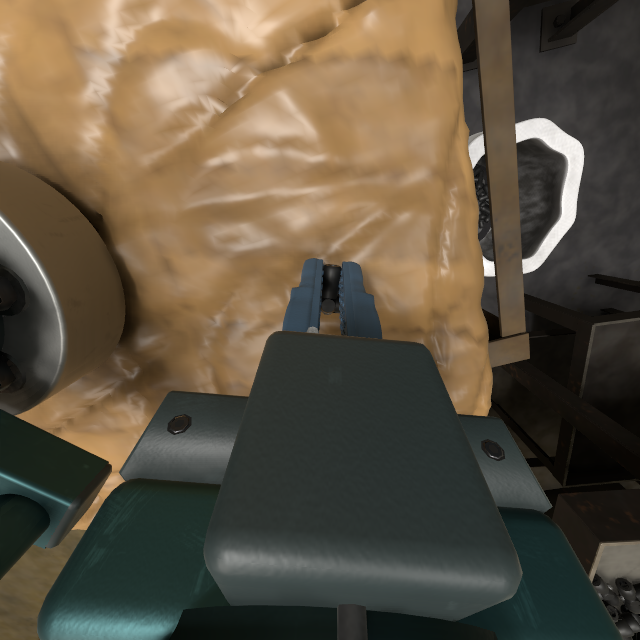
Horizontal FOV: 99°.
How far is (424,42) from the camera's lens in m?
0.131

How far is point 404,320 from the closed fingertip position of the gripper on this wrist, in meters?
0.058

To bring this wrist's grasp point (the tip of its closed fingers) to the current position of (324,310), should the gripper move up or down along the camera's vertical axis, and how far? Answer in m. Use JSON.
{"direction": "down", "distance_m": 0.023}

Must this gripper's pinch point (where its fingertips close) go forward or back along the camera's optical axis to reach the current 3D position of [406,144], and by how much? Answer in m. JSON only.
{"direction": "back", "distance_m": 0.020}

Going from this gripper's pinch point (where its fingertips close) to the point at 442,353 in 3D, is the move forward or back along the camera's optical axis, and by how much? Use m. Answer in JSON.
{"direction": "forward", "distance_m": 0.023}

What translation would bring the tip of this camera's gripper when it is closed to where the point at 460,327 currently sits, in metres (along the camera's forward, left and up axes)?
(0.020, -0.090, -0.034)

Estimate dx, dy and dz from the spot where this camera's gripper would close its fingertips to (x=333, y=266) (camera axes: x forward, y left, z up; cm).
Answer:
(-0.9, -0.1, 0.2)

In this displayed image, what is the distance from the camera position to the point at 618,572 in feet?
0.794

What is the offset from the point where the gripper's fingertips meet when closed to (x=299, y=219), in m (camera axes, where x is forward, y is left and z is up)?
(-0.004, 0.019, 0.031)

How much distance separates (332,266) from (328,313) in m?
0.030

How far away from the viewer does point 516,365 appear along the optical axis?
45.8 centimetres

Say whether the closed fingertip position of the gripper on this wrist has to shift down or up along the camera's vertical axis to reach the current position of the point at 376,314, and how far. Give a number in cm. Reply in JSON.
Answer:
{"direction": "down", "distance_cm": 2.7}

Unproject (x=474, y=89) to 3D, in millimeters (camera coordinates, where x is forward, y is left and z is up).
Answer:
(502, -287, 428)

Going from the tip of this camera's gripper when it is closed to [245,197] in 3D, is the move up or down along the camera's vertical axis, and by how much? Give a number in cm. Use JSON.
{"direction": "up", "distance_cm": 4.5}

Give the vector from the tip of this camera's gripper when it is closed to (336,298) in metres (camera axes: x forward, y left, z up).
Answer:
(-0.001, -0.003, -0.016)

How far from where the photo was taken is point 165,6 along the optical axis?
13.1cm

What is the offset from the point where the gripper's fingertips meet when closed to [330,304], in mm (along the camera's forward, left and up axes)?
(-3, 1, -20)

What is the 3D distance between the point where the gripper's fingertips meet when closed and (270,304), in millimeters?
49

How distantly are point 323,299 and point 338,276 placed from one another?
16 millimetres
